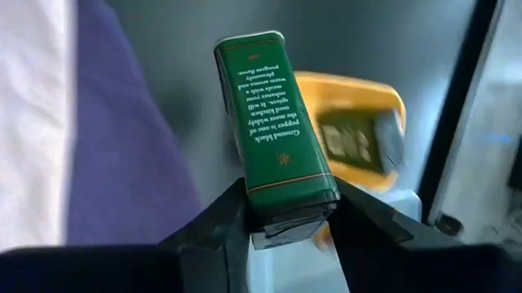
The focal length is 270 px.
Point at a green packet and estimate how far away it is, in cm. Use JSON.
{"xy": [292, 192], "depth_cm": 8.5}
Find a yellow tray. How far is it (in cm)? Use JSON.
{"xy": [330, 92], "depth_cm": 25.8}
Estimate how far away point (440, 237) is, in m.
0.06
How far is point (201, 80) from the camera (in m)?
0.25
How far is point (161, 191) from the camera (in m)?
0.24
